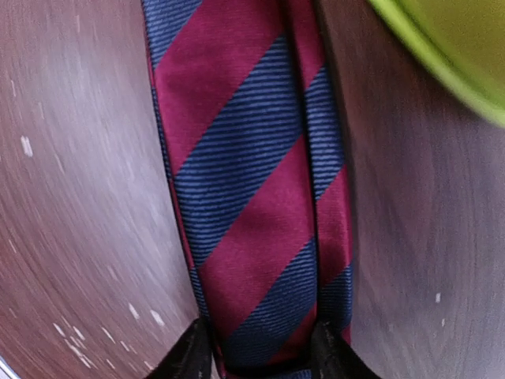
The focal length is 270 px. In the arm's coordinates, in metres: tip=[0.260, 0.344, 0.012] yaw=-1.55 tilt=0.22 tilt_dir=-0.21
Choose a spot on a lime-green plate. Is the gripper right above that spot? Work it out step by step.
Lime-green plate: pixel (454, 35)
Spot straight below the gripper: (260, 331)
Gap right in the image ≈ 0.061 m
Gap up in the image ≈ 0.104 m
Image right, in the arm's axes = (cos(yaw), sin(yaw)) = (cos(-1.55), sin(-1.55)) = (0.021, -1.000)
Image up, in the arm's axes = (-sin(yaw), cos(yaw)) = (1.000, 0.021)
Move = gap right × image right + gap up × image up = 0.061 × (0.021, -1.000) + 0.104 × (1.000, 0.021) = (0.105, -0.059) m
Goal = tip + move = (0.260, 0.344) + (0.105, -0.059) = (0.365, 0.285) m
Distance to move = √(0.105² + (-0.059)²) = 0.120 m
Lined up (within 0.02 m)? 0.120 ≥ 0.02, so no
